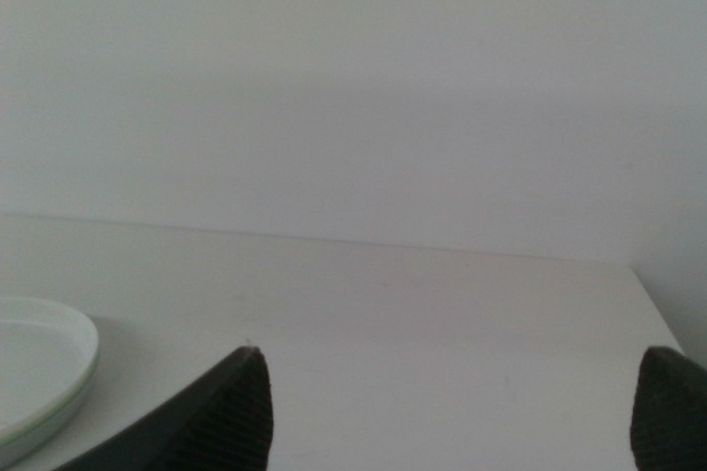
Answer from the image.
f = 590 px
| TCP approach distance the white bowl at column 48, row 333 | 29.0 cm |
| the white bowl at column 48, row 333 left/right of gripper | left |
